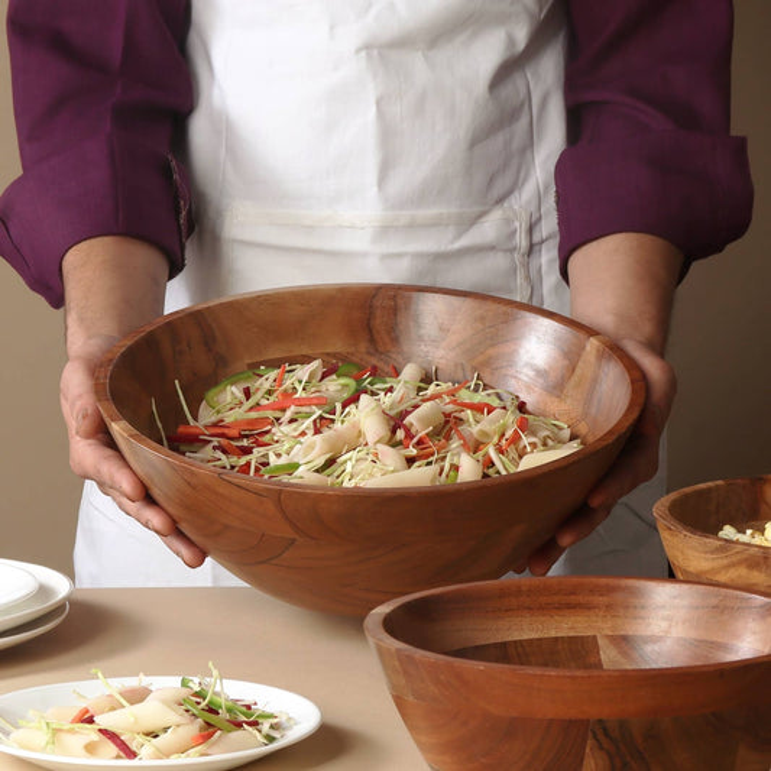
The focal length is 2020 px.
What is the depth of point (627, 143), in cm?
165.4
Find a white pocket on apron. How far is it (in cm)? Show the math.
Position in the image: (379, 249)
Endpoints: (223, 246), (527, 252)
Apparent size = √((527 − 223)² + (252 − 246)²) = 304 px
Actual size ≈ 25.5 cm
Depth = focal length × actual size / apparent size = 2020 × 25.5 / 304 = 169.4 cm
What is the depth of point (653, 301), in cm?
153.3
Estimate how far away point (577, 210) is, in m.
1.628
